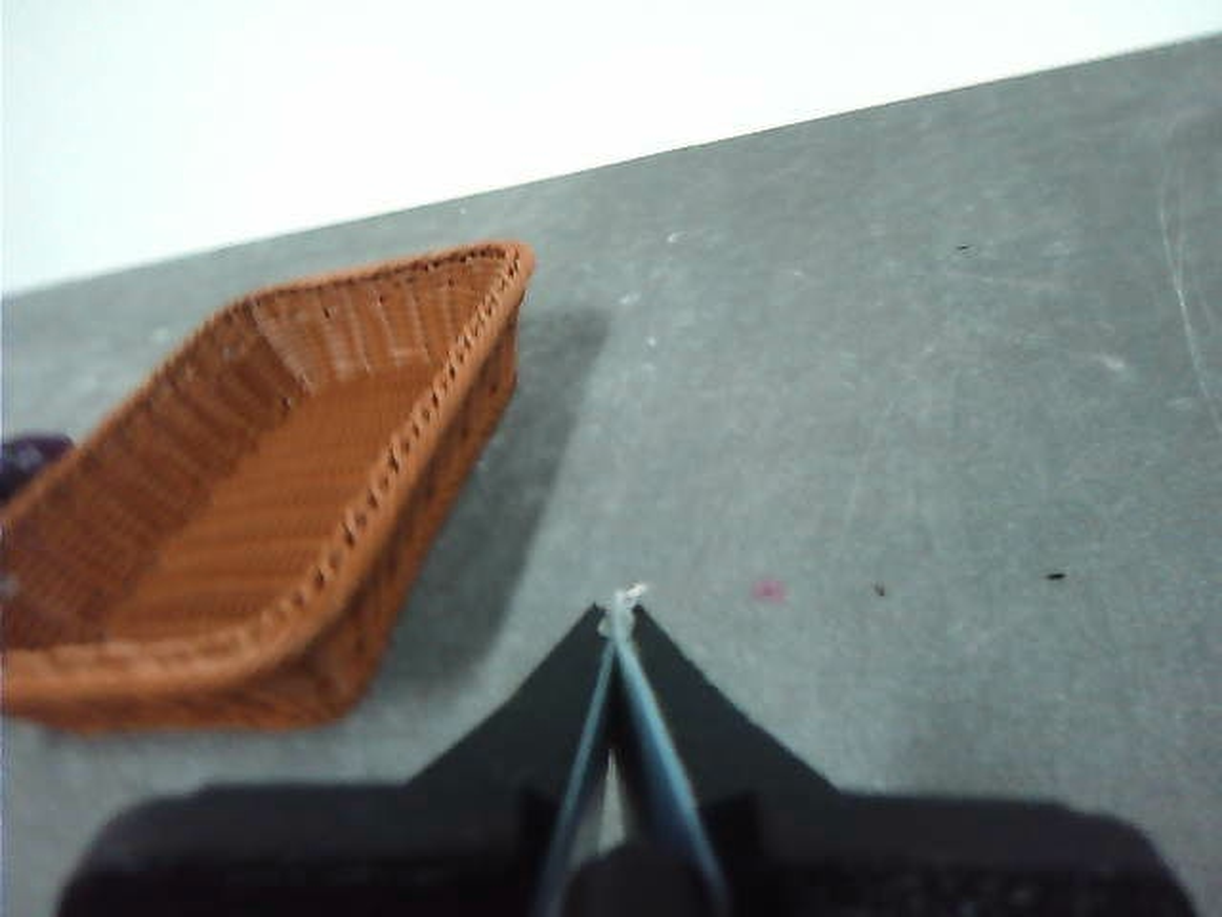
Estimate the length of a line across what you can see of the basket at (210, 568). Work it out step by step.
Real span ~ 17.7 cm
Edges: (23, 492), (460, 483)
Span in the image = sqrt((460 - 23)**2 + (492 - 483)**2) = 437 px
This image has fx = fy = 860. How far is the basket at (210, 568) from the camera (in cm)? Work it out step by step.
Distance = focal length * real span / span in the image = 860 * 17.7 / 437 = 34.8 cm
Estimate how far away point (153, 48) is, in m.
0.731
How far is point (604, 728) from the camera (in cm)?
10.5
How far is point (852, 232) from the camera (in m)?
0.503
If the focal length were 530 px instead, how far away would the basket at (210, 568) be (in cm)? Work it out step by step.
Distance = focal length * real span / span in the image = 530 * 17.7 / 437 = 21.5 cm
